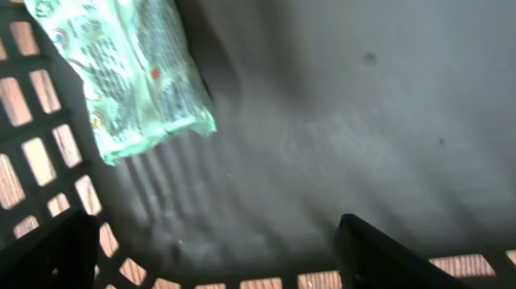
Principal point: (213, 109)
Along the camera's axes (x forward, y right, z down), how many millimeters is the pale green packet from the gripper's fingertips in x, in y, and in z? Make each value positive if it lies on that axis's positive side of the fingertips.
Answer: (84, -58, -88)
